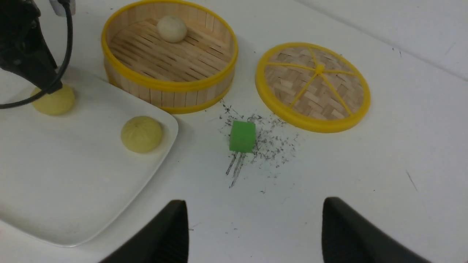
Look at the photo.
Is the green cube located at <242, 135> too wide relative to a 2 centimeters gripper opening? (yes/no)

yes

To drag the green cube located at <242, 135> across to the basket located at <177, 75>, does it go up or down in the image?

up

